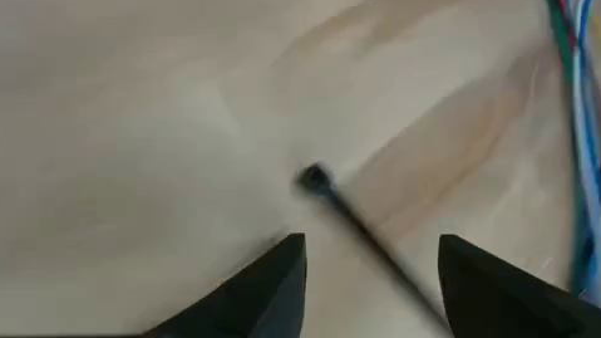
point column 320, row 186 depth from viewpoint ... 11.9 cm.
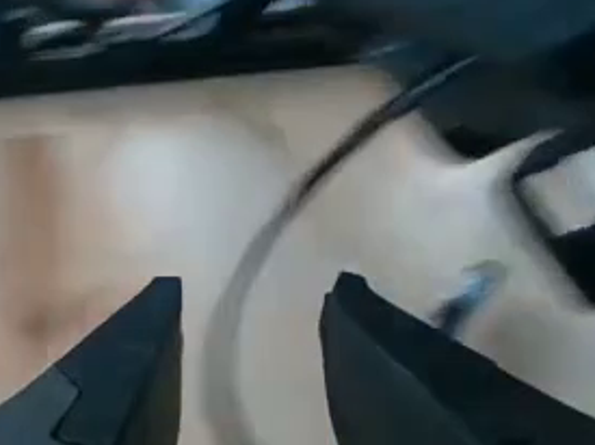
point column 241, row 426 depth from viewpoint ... 17.2 cm.
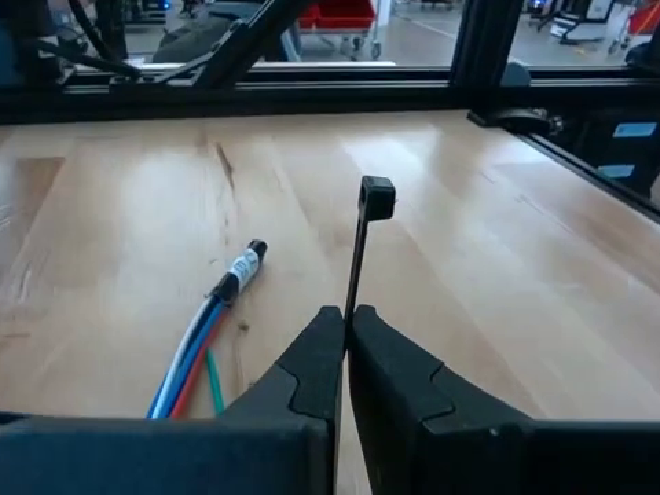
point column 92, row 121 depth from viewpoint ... 31.5 cm.
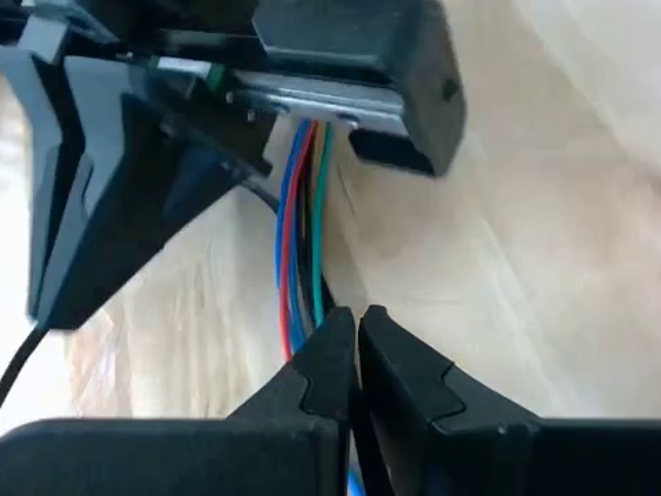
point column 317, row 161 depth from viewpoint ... 16.8 cm.
